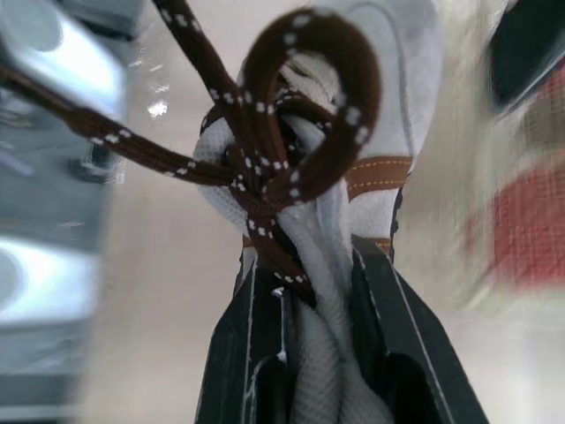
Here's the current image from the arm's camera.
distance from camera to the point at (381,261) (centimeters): 6.8
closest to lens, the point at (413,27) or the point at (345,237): point at (345,237)
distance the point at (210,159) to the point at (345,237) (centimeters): 3.0
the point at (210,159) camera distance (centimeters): 6.7
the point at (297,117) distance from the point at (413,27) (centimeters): 5.1
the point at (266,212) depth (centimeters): 6.4
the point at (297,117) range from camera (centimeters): 6.9
